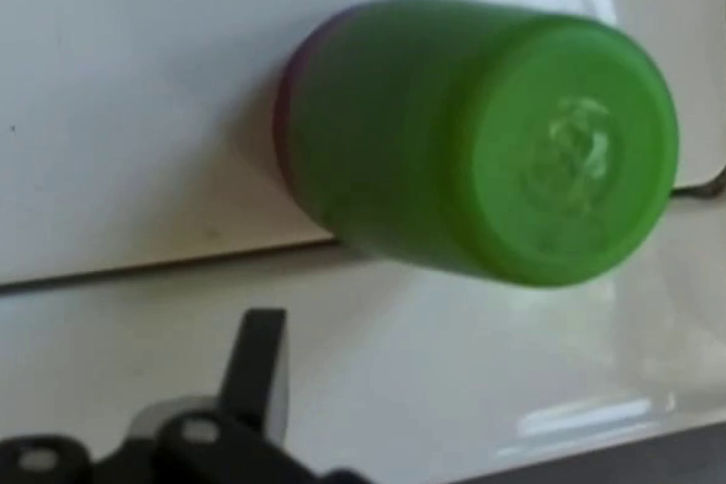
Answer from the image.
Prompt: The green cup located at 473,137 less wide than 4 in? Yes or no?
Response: yes

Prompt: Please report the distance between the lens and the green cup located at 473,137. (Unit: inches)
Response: The camera is 6.8 in from the green cup located at 473,137.

